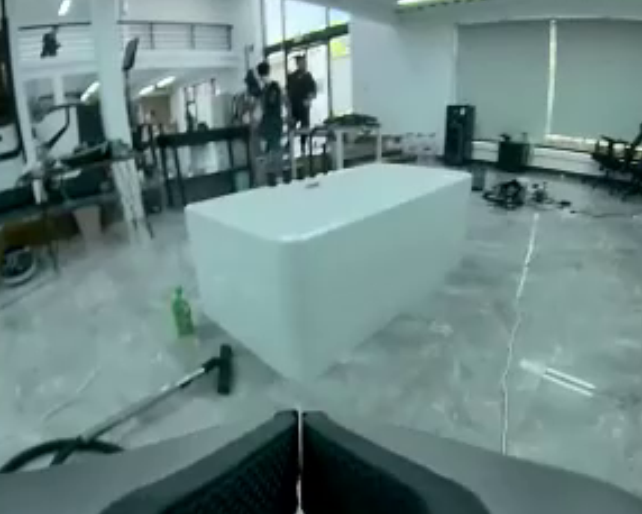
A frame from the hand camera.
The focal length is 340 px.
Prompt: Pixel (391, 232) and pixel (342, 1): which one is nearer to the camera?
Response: That's pixel (391, 232).

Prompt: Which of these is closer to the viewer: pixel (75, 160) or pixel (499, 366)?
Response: Pixel (499, 366) is closer.

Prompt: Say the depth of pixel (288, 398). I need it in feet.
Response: Estimated at 3.9 ft.

